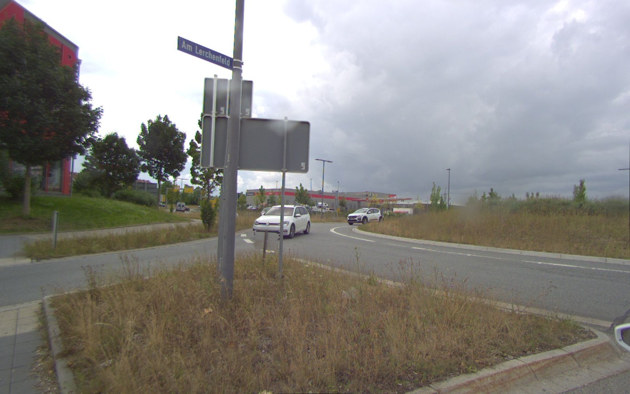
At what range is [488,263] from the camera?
790 cm

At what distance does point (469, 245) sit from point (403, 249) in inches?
103

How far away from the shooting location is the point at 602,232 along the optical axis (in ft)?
38.9

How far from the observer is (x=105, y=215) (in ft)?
55.9

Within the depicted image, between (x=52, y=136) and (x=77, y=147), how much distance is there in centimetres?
112

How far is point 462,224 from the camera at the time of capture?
15.4 m

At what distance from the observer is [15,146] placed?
40.5 ft

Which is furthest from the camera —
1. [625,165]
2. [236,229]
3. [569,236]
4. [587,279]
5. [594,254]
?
[625,165]

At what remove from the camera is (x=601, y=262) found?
27.4 ft

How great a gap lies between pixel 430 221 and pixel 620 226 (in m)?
7.30

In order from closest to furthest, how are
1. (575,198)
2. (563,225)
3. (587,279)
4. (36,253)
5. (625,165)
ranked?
(587,279) → (36,253) → (563,225) → (575,198) → (625,165)

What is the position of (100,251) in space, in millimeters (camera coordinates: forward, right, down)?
(8983, -6037, 1382)

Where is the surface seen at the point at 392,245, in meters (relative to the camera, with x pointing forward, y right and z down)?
(11.04, 2.57, 1.53)

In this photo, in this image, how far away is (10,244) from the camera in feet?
30.7

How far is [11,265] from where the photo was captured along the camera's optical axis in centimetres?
694

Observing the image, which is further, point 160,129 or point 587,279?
point 160,129

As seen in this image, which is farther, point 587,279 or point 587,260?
point 587,260

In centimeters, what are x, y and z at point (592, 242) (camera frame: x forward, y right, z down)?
(1104, 941, 141)

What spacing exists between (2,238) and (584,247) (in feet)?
60.2

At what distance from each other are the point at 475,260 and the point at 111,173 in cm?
4556

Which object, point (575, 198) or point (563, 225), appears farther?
point (575, 198)

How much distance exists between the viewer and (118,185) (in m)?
44.1

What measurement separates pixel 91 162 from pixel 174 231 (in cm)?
3708
